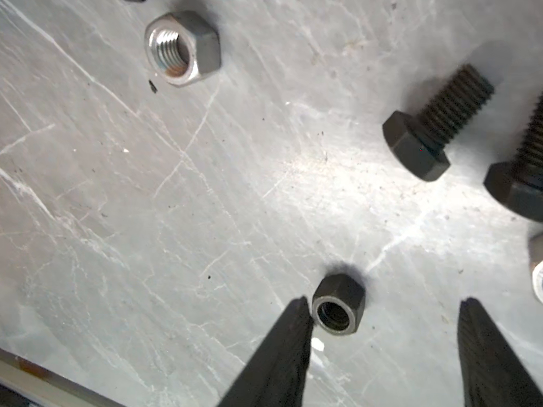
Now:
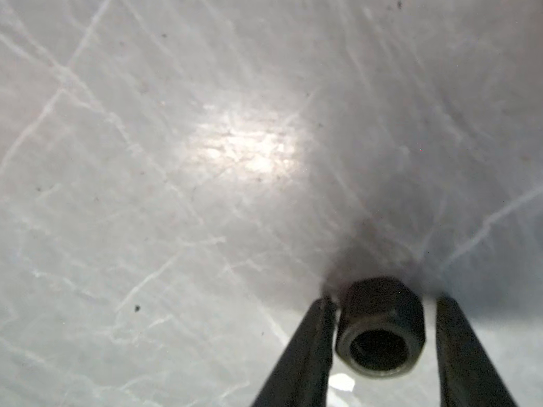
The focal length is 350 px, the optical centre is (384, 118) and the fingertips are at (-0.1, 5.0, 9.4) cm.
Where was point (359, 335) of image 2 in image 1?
[322, 303]
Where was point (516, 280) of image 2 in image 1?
[406, 288]
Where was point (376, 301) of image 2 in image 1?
[329, 285]
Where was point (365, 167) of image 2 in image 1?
[316, 211]
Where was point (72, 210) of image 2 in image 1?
[182, 219]
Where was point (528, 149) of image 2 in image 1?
[398, 210]
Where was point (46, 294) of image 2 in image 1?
[168, 262]
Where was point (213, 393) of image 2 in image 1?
[246, 338]
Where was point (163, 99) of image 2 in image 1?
[222, 168]
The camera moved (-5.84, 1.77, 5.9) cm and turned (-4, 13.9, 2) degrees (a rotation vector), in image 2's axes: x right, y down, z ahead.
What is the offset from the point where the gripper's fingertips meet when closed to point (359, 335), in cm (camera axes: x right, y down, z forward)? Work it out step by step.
Match in image 1: (322, 303)
Lens distortion: small
Without the rotation = (322, 303) rotated by (4, -13.9, -2) degrees = (239, 288)
Shift in x = 239 - 359 = -120 px
Pixels from centre = 239 - 384 = -145 px
Depth = (focal length × move right - pixels from centre × move ahead) / shift = (350 × (-5.84) - (-145) × 5.9) / (-120) = (-2044 - (-855.5)) / (-120) = -1188.5 / (-120) = 9.9 cm
Right of the camera ≈ -0.7 cm
Down from the camera ≈ 5.7 cm
Offset = (right, down, depth) - fingertips = (-0.7, 5.7, 9.9) - (-0.1, 5.0, 9.4) = (-0.6, 0.7, 0.5) cm
Would closing now pinch that exact spot? yes
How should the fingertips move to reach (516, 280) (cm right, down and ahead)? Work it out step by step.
Match in image 1: (406, 288)
Lens distortion: small
Without the rotation = (406, 288) rotated by (4, -13.9, -2) degrees = (326, 261)
Shift in x = 326 - 516 = -190 px
Pixels from centre = 326 - 384 = -58 px
Depth = (focal length × move right - pixels from centre × move ahead) / shift = (350 × (-5.84) - (-58) × 5.9) / (-190) = (-2044 - (-342.2)) / (-190) = -1701.8 / (-190) = 9.0 cm
Right of the camera ≈ 3.4 cm
Down from the camera ≈ 3.9 cm
Offset = (right, down, depth) - fingertips = (3.4, 3.9, 9.0) - (-0.1, 5.0, 9.4) = (3.5, -1.1, -0.4) cm
Would closing now pinch that exact spot? maybe
